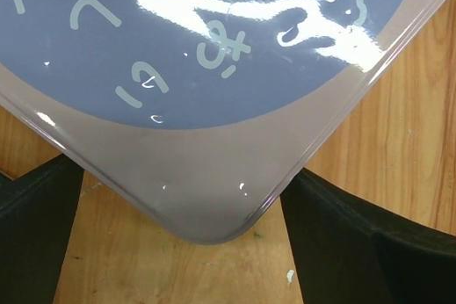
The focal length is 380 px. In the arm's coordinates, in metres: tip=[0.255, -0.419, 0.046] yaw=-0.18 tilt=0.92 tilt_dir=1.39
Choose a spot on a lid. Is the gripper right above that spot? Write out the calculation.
Lid: pixel (181, 32)
Spot straight below the gripper: (179, 166)
Gap right in the picture ~ 0.000 m
Gap up in the picture ~ 0.044 m
Picture right, in the arm's axes = (cos(yaw), sin(yaw)) = (cos(-0.18), sin(-0.18)) = (0.984, -0.179)
Picture up, in the arm's axes = (-sin(yaw), cos(yaw)) = (0.179, 0.984)
Move = gap right * picture right + gap up * picture up = 0.000 * (0.984, -0.179) + 0.044 * (0.179, 0.984) = (0.008, 0.043) m
Target = tip + move = (0.255, -0.419) + (0.008, 0.043) = (0.263, -0.376) m
Length of the move = sqrt(0.008**2 + 0.043**2) = 0.044 m
Lined up (within 0.02 m)? 0.044 >= 0.02, so no
